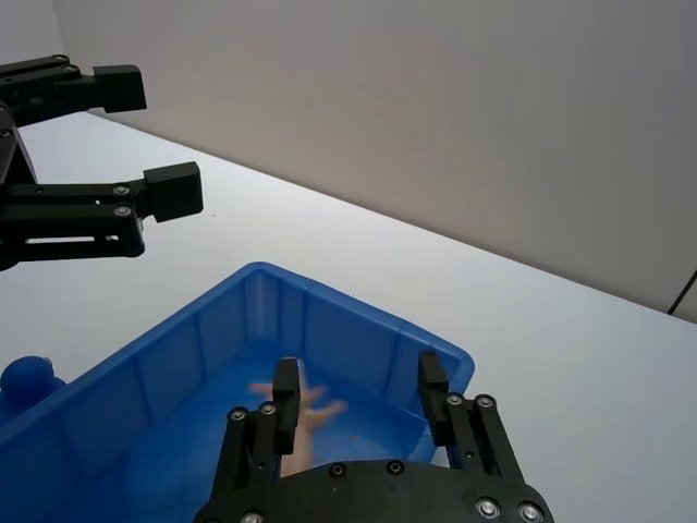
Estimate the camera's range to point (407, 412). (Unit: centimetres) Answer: 31.2 centimetres.
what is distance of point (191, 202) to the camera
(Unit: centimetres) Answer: 15.8 centimetres.
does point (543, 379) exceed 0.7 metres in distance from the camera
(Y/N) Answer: N.
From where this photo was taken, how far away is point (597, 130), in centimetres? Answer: 41.2 centimetres.
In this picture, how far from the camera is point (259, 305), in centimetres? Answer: 34.0 centimetres.
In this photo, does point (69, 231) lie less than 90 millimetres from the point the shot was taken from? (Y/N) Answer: N.
